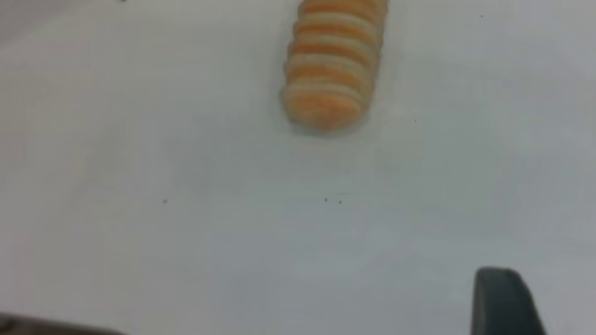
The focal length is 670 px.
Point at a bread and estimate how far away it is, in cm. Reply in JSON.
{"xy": [333, 62], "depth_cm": 44.9}
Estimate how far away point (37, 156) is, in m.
0.459
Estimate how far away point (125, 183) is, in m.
0.452
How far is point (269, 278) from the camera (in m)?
0.425
